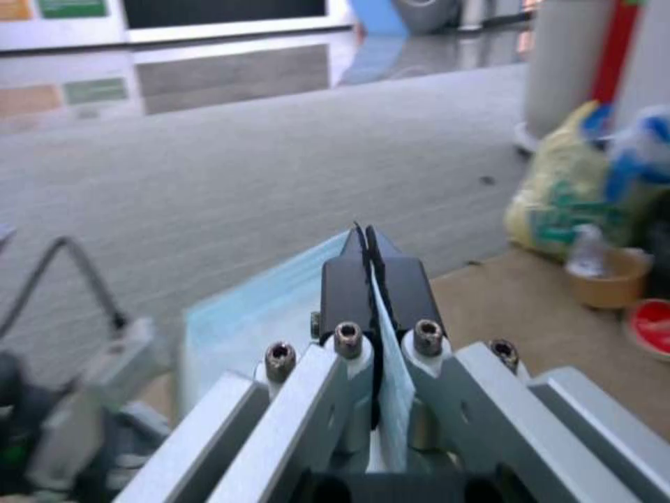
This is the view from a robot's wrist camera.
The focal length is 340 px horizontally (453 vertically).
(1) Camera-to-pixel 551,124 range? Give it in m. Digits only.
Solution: 1.27
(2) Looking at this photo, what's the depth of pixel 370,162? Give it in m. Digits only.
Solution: 1.54
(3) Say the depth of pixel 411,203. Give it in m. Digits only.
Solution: 1.23
